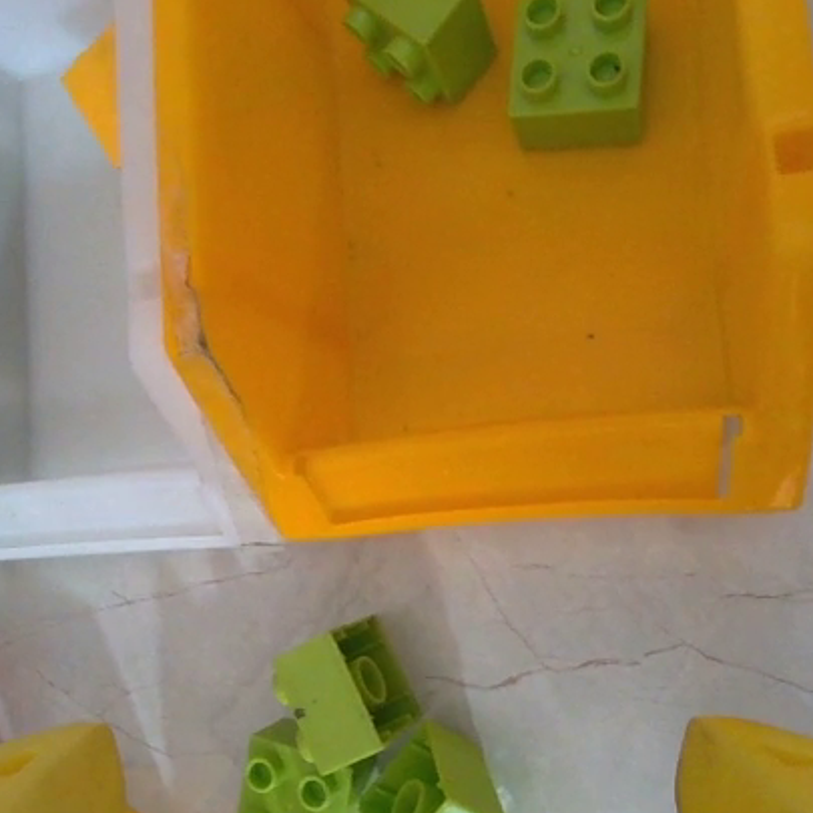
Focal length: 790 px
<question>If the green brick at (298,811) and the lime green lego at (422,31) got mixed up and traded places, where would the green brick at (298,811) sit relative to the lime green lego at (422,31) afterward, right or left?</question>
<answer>right</answer>
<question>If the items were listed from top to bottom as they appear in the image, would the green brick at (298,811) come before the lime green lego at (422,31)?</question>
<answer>no</answer>
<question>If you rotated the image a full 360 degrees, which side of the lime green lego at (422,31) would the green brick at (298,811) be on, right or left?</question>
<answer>left</answer>
